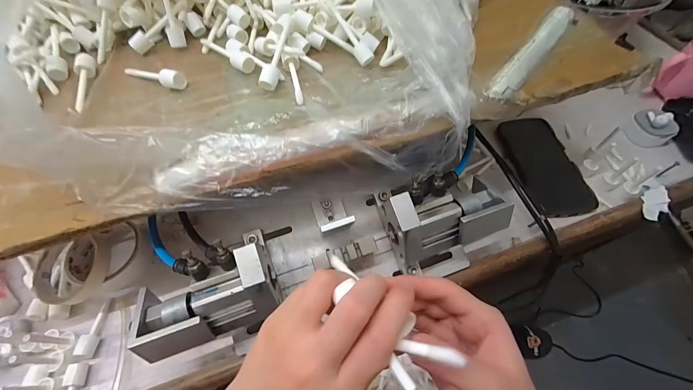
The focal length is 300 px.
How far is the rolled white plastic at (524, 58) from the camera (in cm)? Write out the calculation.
Endpoints: (571, 9), (492, 99)
Physical size ≈ 12.8 cm
Size in the image = √((571 − 492)² + (99 − 9)²) = 120 px
Depth = focal length × physical size ÷ size in the image = 300 × 12.8 ÷ 120 = 32.0 cm
